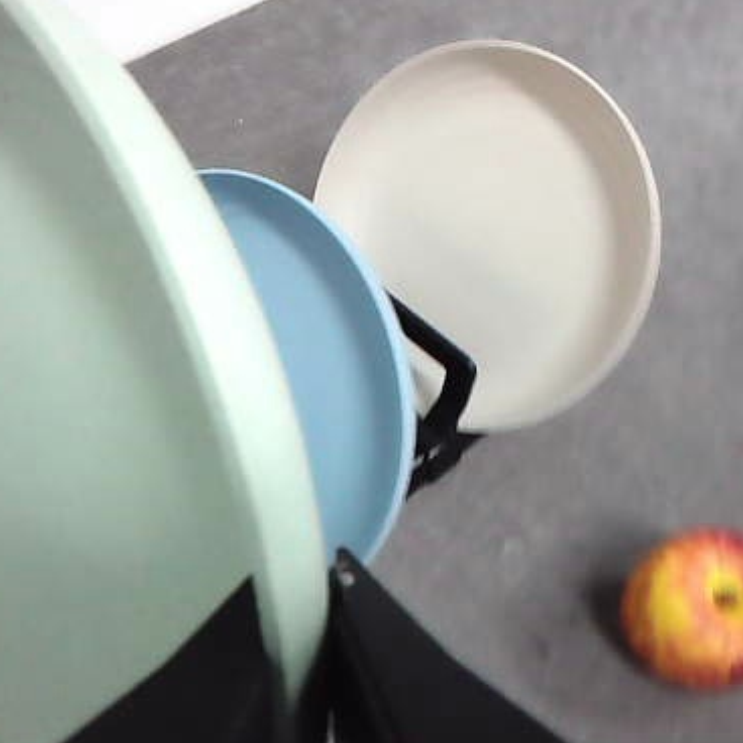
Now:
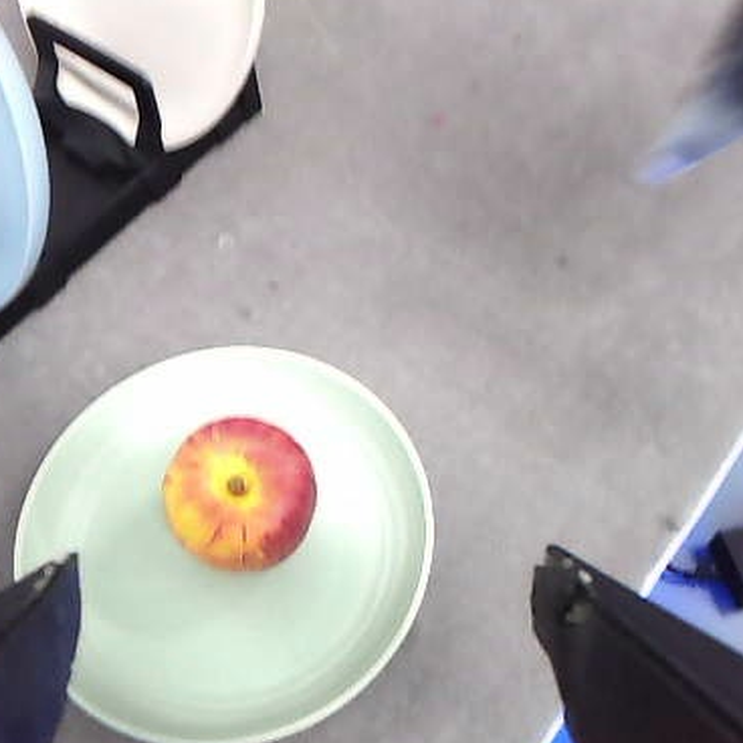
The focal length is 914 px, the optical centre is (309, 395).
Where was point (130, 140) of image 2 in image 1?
[421, 414]
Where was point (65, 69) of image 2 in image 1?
hidden
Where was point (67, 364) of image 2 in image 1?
hidden
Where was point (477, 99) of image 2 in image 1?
out of view
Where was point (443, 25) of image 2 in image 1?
[742, 332]
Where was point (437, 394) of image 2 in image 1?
out of view
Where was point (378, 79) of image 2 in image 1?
[675, 382]
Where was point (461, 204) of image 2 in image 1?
out of view
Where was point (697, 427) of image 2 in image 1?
out of view
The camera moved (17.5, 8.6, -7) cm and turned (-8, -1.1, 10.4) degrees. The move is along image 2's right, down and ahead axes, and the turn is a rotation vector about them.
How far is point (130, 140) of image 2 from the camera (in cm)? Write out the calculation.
Match in image 1: (421, 414)
Lens distortion: small
Corrected for the turn = (421, 414) rotated by (8, 1.1, -10.4) degrees = (430, 264)
Shift in x = 430 - 130 = 300 px
Pixels from centre = 430 - 309 = 121 px
Depth = (focal length * move right - pixels from centre * move ahead) / shift = (914 * 17.5 - 121 * (-7)) / 300 = (15995 - (-847)) / 300 = 16842 / 300 = 56.1 cm
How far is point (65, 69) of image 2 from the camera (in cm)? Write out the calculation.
Match in image 1: hidden, so can't triangulate
Depth: about 57.2 cm
